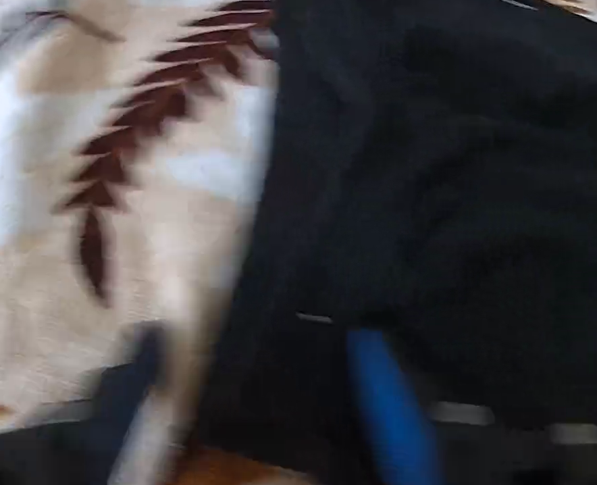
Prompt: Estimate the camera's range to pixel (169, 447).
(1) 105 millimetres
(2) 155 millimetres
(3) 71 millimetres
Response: (1)

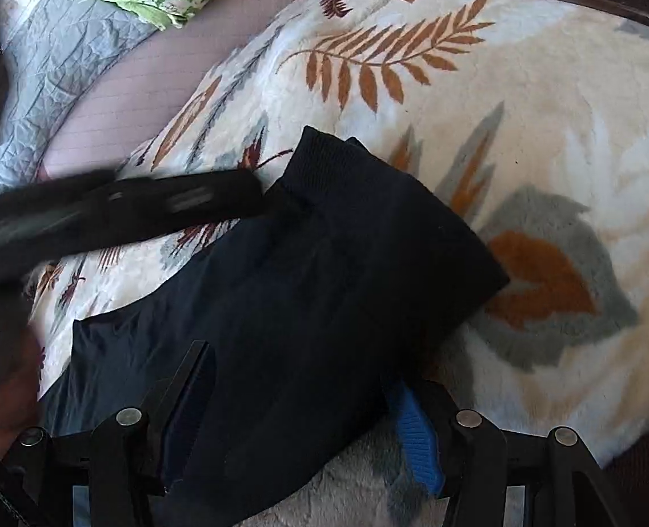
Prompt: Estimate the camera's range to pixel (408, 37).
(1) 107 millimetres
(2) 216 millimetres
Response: (2)

